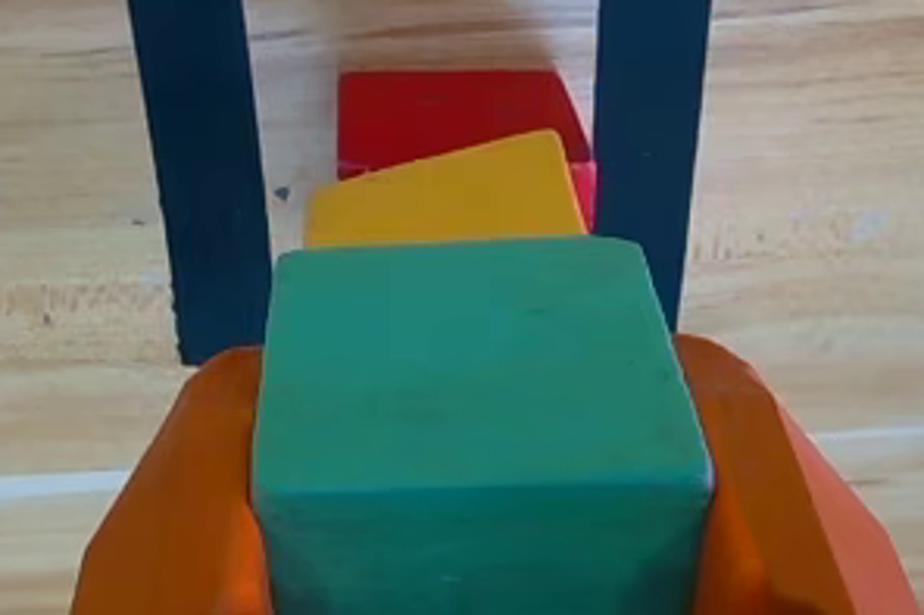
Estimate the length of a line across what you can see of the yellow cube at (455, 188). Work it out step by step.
Actual size ~ 3.7 cm
Edges: (313, 200), (571, 180)
Apparent size = sqrt((571 - 313)**2 + (200 - 180)**2) = 259 px
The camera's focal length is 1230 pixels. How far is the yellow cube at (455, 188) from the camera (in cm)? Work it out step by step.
Distance = focal length * actual size / apparent size = 1230 * 3.7 / 259 = 17.6 cm
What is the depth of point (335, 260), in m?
0.133
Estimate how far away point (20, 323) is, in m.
0.247
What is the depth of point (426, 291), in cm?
12.8
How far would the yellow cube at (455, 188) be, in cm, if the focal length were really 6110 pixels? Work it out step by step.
Distance = focal length * actual size / apparent size = 6110 * 3.7 / 259 = 87.3 cm
